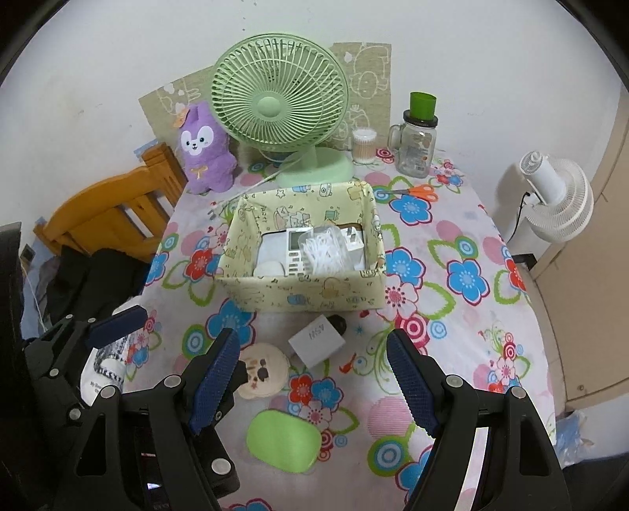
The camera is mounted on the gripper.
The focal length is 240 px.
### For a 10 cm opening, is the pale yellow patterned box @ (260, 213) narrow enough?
No

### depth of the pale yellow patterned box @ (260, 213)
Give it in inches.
14.8 in

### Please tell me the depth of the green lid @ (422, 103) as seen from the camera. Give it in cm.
33.6 cm

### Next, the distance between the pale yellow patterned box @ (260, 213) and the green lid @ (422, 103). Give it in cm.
36.1 cm

